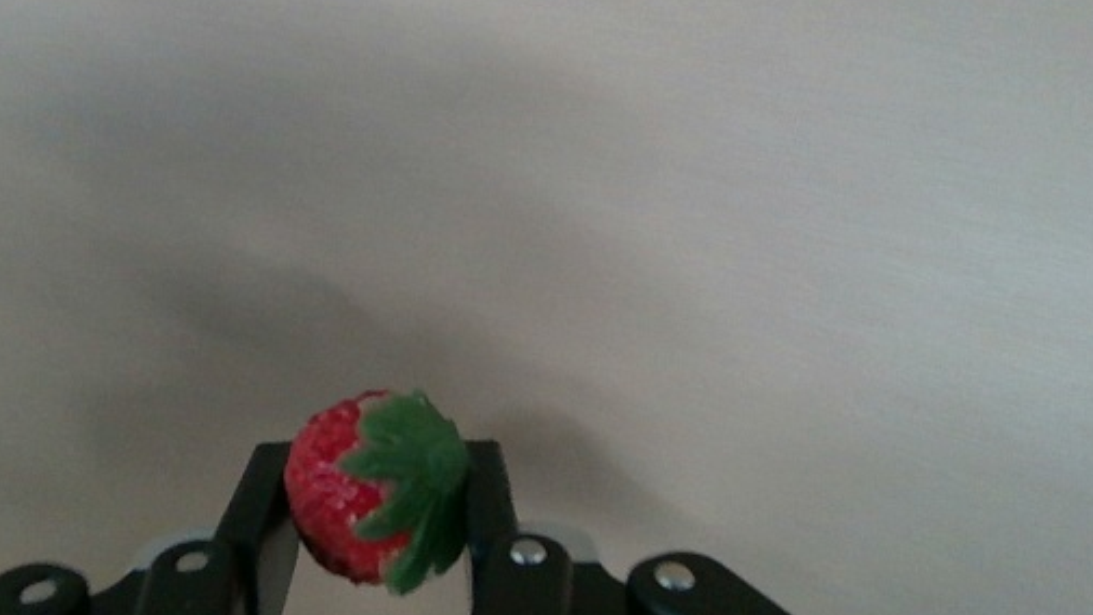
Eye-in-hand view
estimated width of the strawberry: 3 cm.
